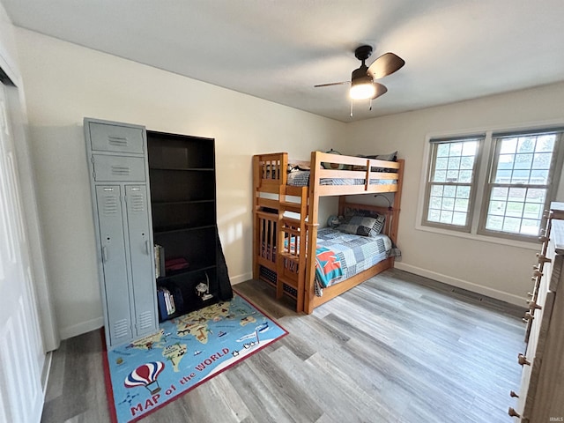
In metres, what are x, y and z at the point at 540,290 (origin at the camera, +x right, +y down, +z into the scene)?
(1.43, 0.44, 1.30)

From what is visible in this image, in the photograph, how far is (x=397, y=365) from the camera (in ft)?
6.07

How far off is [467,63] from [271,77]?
1.76 metres

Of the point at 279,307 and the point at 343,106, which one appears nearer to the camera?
the point at 279,307

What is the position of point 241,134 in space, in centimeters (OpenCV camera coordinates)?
(-50, -97, 295)

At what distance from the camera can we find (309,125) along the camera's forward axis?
377 cm

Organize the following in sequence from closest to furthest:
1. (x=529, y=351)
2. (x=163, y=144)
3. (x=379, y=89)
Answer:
(x=529, y=351)
(x=379, y=89)
(x=163, y=144)

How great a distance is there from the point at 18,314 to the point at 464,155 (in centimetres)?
448

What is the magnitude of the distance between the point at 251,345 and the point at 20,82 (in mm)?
2631

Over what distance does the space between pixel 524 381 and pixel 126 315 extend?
2595 mm

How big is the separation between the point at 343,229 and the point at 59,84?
367 cm

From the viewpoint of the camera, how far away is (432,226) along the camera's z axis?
342 cm

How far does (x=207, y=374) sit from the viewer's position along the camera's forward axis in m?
1.72

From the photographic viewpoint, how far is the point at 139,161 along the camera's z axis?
1909 mm

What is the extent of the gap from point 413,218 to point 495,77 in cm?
191

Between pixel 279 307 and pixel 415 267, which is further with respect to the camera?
pixel 415 267

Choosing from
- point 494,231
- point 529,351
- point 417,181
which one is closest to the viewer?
point 529,351

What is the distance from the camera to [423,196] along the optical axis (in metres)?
3.47

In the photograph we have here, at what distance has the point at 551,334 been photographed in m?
0.77

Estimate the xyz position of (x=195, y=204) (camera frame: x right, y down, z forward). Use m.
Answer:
(-0.98, -0.07, 2.65)

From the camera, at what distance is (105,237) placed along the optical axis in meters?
1.83

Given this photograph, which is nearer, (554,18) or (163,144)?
(554,18)

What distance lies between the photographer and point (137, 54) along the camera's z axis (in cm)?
202
